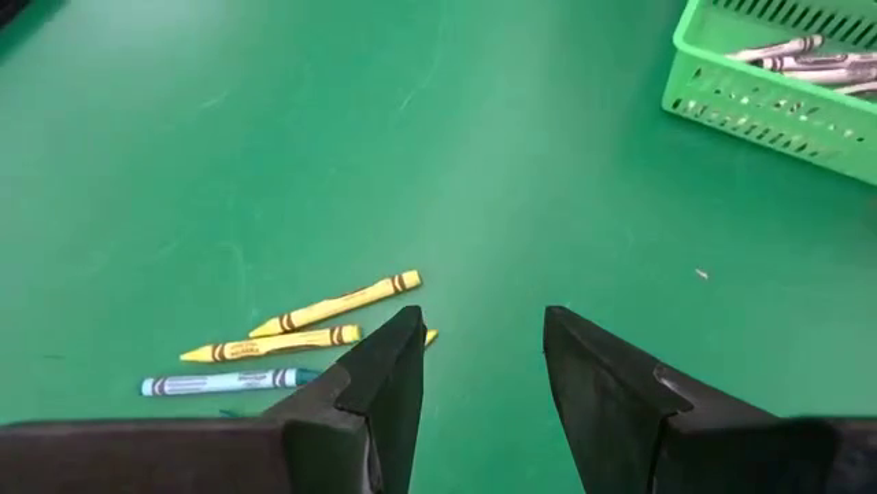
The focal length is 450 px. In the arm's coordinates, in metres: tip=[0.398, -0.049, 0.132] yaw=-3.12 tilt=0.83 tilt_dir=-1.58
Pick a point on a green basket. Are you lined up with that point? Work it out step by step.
Green basket: pixel (811, 122)
Where the gripper would land if it went straight down: (454, 408)
Gap right in the picture: about 0.186 m
Gap up in the picture: about 0.133 m
Picture right, in the arm's axes = (cos(yaw), sin(yaw)) = (cos(-3.12), sin(-3.12)) = (-1.000, -0.022)
Picture up, in the arm's axes = (-sin(yaw), cos(yaw)) = (0.022, -1.000)
Move = gap right * picture right + gap up * picture up = 0.186 * (-1.000, -0.022) + 0.133 * (0.022, -1.000) = (-0.183, -0.137) m
Goal = tip + move = (0.398, -0.049) + (-0.183, -0.137) = (0.215, -0.186) m
Length of the move = sqrt((-0.183)^2 + (-0.137)^2) = 0.229 m
Lined up (within 0.02 m)? 0.229 >= 0.02, so no
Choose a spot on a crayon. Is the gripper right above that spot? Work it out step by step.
Crayon: pixel (403, 281)
Where the gripper would land if it went straight down: (454, 408)
Gap right in the picture: about -0.029 m
Gap up in the picture: about 0.065 m
Picture right, in the arm's axes = (cos(yaw), sin(yaw)) = (cos(-3.12), sin(-3.12)) = (-1.000, -0.022)
Picture up, in the arm's axes = (-sin(yaw), cos(yaw)) = (0.022, -1.000)
Move = gap right * picture right + gap up * picture up = -0.029 * (-1.000, -0.022) + 0.065 * (0.022, -1.000) = (0.030, -0.064) m
Goal = tip + move = (0.398, -0.049) + (0.030, -0.064) = (0.428, -0.113) m
Length of the move = sqrt(0.030^2 + (-0.064)^2) = 0.071 m
Lined up (within 0.02 m)? 0.071 >= 0.02, so no
